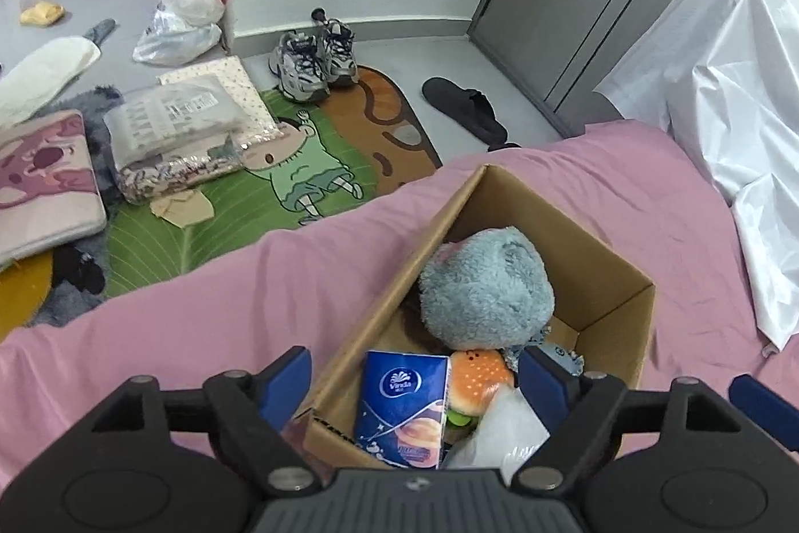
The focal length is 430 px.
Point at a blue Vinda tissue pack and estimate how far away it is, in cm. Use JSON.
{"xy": [407, 408], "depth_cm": 23.8}
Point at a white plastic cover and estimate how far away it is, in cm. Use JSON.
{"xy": [766, 144], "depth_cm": 58.7}
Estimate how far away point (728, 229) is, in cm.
51.2
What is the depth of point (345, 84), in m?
1.085
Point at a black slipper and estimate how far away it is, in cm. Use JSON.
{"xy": [466, 106], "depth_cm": 114.5}
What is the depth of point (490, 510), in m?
0.053
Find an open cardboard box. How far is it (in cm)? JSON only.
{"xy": [611, 307], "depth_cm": 30.2}
